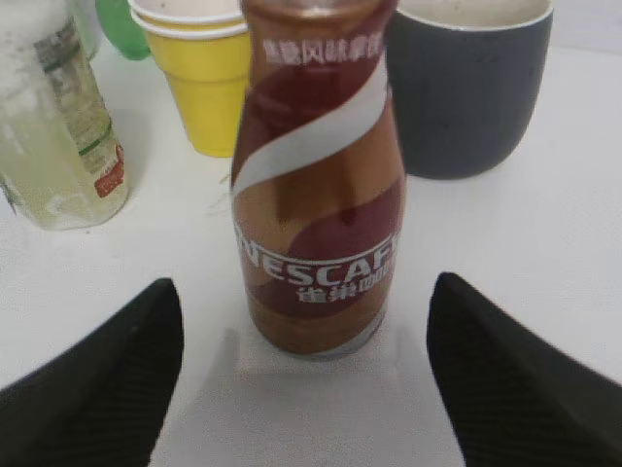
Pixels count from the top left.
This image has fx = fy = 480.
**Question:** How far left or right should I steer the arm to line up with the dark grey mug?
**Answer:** I'd say 6.9 centimeters to the right.

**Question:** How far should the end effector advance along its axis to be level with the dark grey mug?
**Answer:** Close to 10.8 centimeters.

